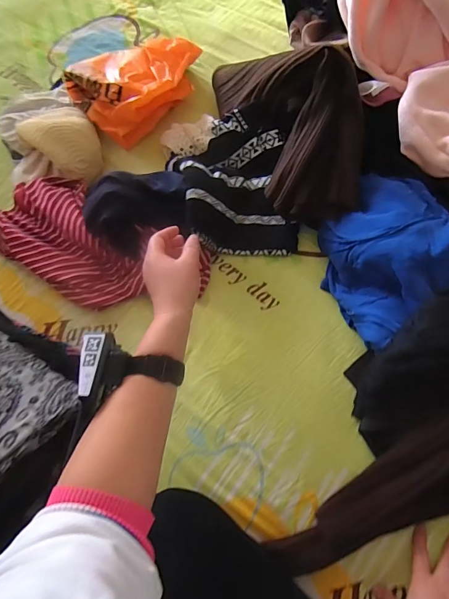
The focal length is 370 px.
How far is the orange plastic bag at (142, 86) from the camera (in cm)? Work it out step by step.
Edge pixels: (97, 127), (188, 40)
Physical size: about 23.3 cm
Size in pixels = sqrt((188 - 97)^2 + (127 - 40)^2) = 126 px
Distance from the camera = focal length * physical size / size in pixels = 370 * 23.3 / 126 = 68.4 cm
